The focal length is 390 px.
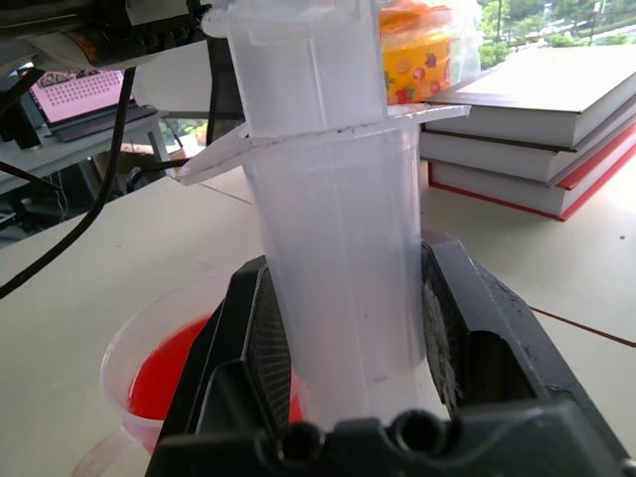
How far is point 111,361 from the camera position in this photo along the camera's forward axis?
187 millimetres

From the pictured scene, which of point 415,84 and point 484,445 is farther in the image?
point 415,84

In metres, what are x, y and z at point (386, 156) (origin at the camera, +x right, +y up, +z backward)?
(0.014, 0.015, -0.073)

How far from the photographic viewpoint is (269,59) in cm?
6.9

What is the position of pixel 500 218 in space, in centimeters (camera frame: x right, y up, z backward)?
(20.0, 2.1, -41.3)

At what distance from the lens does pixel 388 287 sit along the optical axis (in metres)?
0.082

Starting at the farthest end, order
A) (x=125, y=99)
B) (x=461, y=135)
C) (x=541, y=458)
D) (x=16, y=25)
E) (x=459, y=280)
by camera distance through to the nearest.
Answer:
(x=461, y=135) > (x=125, y=99) > (x=16, y=25) > (x=459, y=280) > (x=541, y=458)

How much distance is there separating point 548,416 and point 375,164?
0.048 metres

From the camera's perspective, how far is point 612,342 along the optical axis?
0.264m

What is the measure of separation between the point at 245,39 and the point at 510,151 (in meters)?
0.350

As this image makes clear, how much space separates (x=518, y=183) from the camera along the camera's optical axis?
0.370 m

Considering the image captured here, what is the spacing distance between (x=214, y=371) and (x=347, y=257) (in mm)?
33

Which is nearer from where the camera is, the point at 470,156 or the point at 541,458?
the point at 541,458

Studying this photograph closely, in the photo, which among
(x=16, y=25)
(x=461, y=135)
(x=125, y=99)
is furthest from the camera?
(x=461, y=135)

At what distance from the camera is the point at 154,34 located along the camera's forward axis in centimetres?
11.7

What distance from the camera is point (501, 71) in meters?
0.469

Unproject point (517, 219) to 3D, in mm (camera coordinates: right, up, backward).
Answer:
(216, 20, -409)

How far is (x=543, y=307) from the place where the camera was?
0.980 feet

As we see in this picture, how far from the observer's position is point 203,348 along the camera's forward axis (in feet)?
0.217

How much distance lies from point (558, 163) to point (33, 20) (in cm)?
37.4

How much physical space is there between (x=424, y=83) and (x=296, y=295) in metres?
0.452

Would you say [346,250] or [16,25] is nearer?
[346,250]

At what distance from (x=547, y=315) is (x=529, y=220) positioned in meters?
0.149
